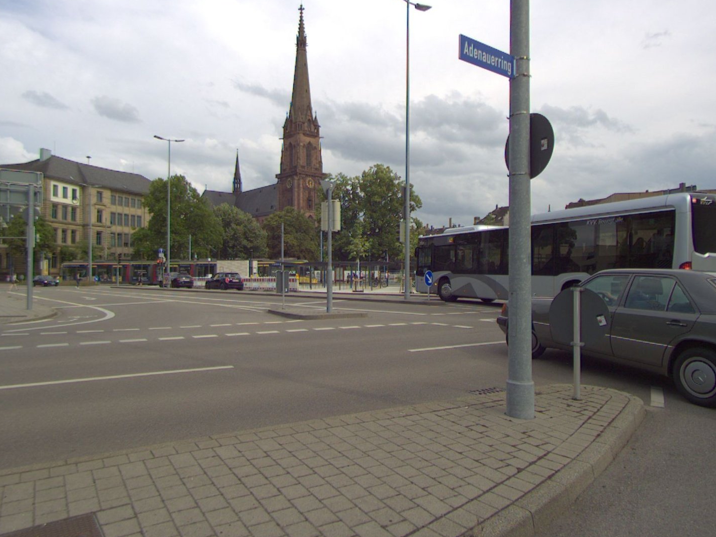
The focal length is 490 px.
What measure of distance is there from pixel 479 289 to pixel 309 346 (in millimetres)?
12055

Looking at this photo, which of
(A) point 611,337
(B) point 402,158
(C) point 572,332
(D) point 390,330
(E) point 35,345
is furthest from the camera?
(B) point 402,158

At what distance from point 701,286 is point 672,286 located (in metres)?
0.60

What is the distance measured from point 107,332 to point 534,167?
8.64 meters

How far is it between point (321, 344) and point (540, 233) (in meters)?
13.0

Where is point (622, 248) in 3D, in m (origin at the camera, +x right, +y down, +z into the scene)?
(7.17, -0.52, 14.02)

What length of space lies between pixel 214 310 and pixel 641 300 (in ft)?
42.4

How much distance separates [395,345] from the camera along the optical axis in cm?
877

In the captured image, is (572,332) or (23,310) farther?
(23,310)

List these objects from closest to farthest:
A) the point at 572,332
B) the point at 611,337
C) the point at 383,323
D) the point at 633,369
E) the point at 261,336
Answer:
the point at 572,332 < the point at 611,337 < the point at 633,369 < the point at 261,336 < the point at 383,323

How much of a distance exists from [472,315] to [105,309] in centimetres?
1299

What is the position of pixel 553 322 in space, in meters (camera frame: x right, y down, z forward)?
(2.12, 0.57, 5.57)

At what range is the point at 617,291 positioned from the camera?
736cm

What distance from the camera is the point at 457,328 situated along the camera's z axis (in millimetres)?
11027

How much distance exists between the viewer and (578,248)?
15.5m

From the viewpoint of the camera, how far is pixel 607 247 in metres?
14.7

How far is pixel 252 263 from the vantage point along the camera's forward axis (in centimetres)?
5445

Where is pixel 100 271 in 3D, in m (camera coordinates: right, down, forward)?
(-36.07, 0.43, 66.44)

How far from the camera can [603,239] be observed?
14.6 meters

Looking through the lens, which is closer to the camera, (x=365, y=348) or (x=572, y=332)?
(x=572, y=332)

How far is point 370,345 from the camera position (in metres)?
8.74

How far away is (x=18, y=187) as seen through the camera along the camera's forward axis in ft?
59.5

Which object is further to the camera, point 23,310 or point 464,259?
point 464,259
